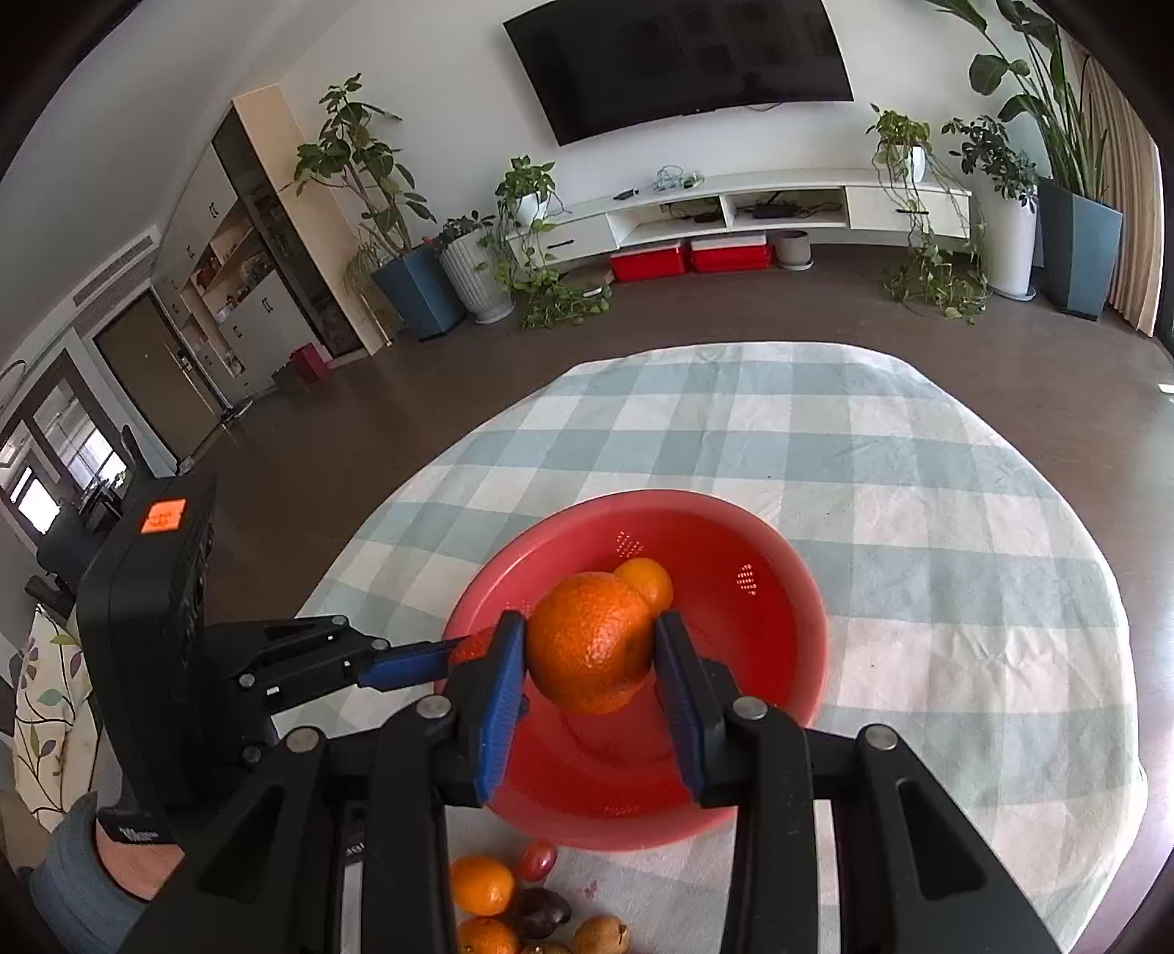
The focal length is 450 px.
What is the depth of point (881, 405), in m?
0.318
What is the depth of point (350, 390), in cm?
244.4
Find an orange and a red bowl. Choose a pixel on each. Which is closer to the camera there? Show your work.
Orange: at (588, 634), depth ≈ 11.0 cm
Red bowl: at (596, 783), depth ≈ 19.4 cm
Depths: 11.0 < 19.4
Answer: orange
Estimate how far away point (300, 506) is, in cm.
172.1
